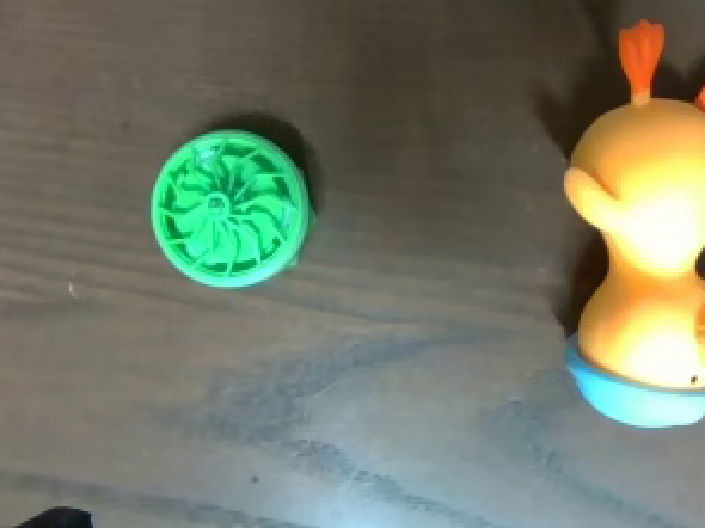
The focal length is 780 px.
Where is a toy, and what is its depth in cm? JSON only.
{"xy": [658, 340], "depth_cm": 23.2}
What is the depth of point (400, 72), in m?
0.281
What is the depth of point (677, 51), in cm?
28.1
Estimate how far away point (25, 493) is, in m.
0.280
